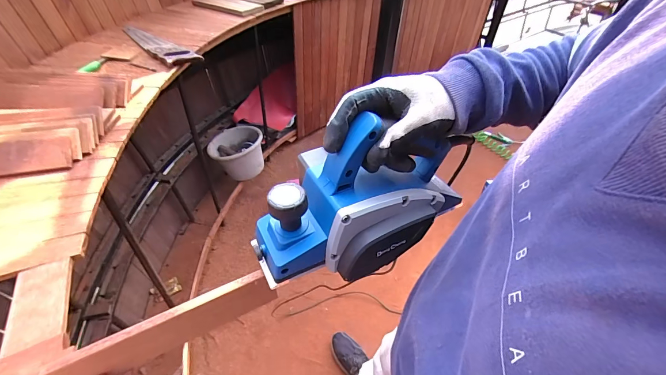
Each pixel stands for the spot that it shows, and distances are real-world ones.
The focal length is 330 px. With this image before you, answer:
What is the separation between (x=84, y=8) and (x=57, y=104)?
0.627 m

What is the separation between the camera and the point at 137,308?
123.5 cm

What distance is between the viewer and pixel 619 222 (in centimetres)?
15.2

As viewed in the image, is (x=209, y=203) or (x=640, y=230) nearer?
(x=640, y=230)

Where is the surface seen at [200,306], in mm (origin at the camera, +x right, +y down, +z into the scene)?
(-146, 131, 359)

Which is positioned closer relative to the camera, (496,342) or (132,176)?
(496,342)

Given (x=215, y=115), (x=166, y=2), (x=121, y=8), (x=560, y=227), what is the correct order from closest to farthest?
(x=560, y=227) < (x=121, y=8) < (x=166, y=2) < (x=215, y=115)

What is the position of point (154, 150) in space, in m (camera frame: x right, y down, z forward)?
(-0.789, -0.162, 1.440)

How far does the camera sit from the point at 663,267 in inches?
5.12

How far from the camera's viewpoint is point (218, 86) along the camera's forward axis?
1863mm

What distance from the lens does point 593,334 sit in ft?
0.454

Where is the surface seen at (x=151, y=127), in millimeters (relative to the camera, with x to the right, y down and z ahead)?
(-783, -258, 1406)

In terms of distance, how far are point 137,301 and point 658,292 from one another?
57.88 inches

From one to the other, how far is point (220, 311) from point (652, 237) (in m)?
0.383

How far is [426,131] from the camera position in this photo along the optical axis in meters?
0.318

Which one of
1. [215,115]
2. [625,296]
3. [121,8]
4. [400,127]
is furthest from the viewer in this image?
[215,115]

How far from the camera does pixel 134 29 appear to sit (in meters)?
1.203

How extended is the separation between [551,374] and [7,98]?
3.610 feet

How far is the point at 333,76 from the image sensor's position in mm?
2007

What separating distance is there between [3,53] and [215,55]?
0.923 m

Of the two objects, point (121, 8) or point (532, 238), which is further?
point (121, 8)

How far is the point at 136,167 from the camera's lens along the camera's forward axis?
135.7cm

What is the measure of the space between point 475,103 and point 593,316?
0.247 meters
